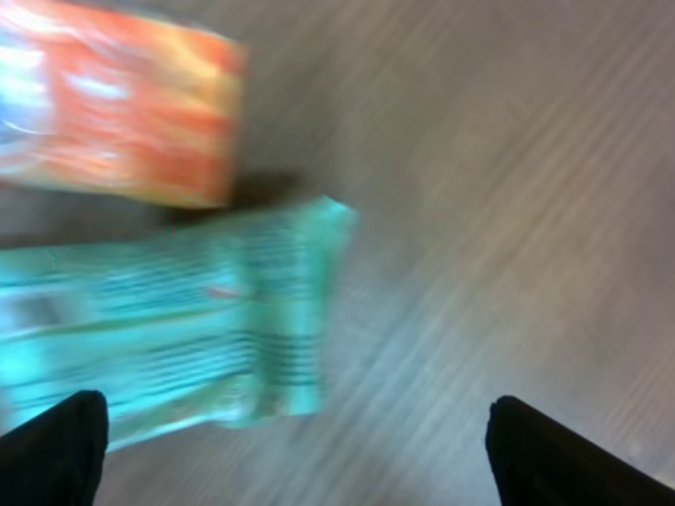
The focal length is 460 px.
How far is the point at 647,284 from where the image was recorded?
0.254 metres

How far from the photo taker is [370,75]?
175mm

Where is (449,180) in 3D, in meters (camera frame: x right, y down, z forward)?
(0.047, -0.031, 0.197)

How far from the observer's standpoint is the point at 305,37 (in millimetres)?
164

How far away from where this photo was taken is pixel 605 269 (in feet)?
0.788

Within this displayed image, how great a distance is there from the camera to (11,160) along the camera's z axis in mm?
136

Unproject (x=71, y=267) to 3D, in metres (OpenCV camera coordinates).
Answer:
(-0.090, 0.005, 0.147)

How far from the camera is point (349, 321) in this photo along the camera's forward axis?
0.639ft

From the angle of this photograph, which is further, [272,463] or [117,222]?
[272,463]

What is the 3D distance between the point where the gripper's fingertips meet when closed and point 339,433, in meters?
0.120

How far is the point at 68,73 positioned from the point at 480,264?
0.178 metres

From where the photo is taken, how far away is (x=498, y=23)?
7.48 inches

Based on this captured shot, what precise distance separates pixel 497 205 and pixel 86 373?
0.589 ft

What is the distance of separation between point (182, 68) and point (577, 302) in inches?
8.37

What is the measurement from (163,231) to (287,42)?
0.265 ft

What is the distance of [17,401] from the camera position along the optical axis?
0.150 m

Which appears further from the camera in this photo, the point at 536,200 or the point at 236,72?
the point at 536,200

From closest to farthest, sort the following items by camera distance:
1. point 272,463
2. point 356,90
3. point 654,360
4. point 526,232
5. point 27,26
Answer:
point 27,26
point 356,90
point 272,463
point 526,232
point 654,360

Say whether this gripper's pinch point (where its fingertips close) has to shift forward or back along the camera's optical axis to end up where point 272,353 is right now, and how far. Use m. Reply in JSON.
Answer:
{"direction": "forward", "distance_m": 0.086}

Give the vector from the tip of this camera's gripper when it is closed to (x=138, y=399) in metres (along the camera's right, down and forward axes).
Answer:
(-0.065, 0.019, 0.066)

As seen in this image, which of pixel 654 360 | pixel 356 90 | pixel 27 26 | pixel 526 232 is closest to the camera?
pixel 27 26

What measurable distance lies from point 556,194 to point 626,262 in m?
0.062

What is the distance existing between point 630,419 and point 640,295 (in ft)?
0.245

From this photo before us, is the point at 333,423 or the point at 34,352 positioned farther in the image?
the point at 333,423

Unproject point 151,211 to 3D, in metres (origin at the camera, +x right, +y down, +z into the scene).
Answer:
(-0.066, -0.015, 0.157)

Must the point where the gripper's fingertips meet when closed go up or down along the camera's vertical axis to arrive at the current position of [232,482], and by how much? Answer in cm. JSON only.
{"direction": "down", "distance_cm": 6.4}

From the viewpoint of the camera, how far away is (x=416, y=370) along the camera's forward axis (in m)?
0.212
